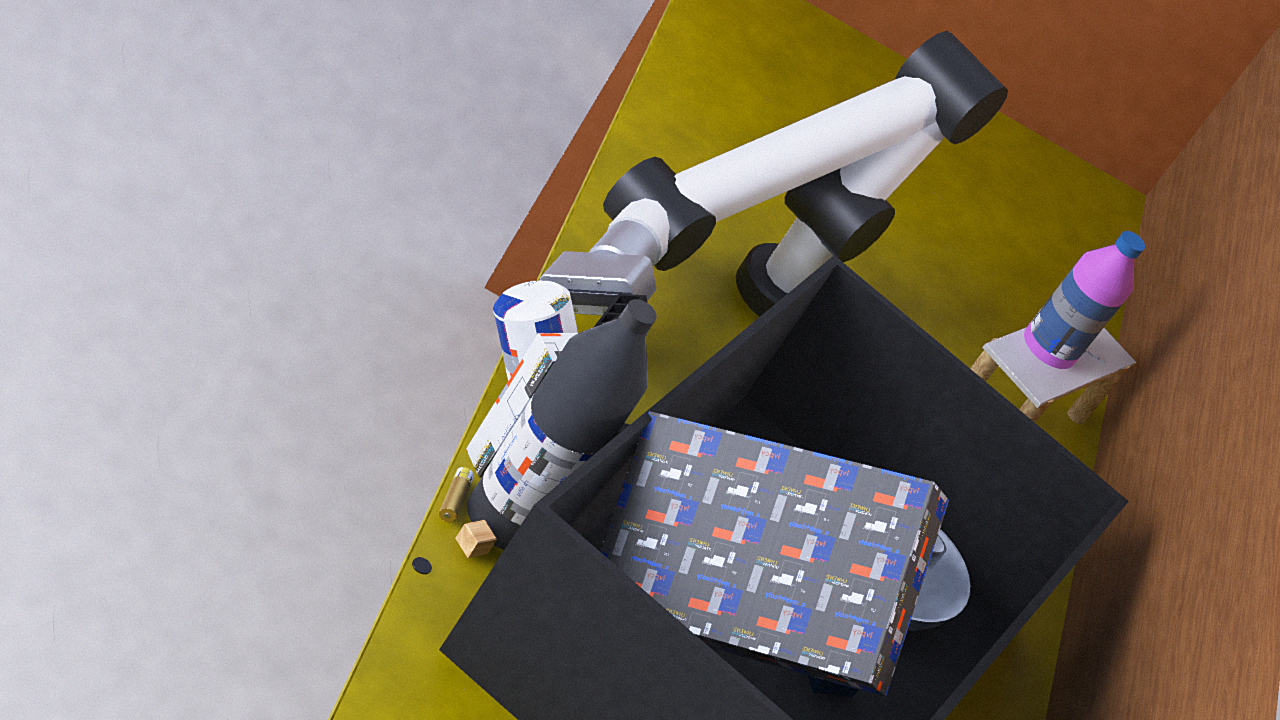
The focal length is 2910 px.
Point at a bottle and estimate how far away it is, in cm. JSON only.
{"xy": [566, 419], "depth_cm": 276.0}
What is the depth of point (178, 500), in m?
3.679
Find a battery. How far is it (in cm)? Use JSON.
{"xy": [456, 494], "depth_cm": 287.4}
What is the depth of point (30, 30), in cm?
416.2
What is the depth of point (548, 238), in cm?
414.3
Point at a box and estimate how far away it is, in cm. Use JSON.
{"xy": [776, 548], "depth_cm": 267.8}
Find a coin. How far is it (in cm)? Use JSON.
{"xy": [422, 565], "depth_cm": 281.1}
